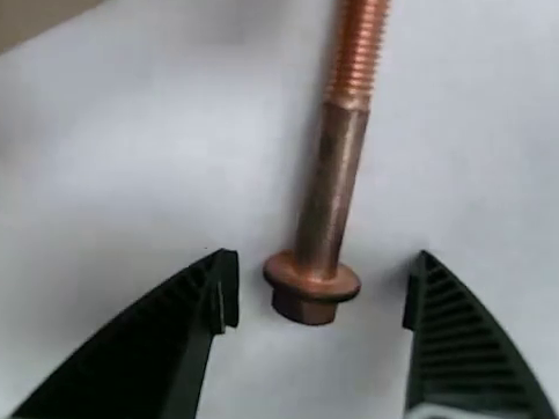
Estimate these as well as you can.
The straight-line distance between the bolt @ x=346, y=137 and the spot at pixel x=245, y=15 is 3.7cm.
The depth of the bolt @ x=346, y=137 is 12.1cm.
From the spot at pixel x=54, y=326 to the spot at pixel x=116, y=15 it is 8.2cm.
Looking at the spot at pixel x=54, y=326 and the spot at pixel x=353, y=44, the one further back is the spot at pixel x=54, y=326.
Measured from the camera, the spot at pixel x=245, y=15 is 12.1cm away.
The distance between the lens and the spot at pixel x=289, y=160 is 13.0cm.
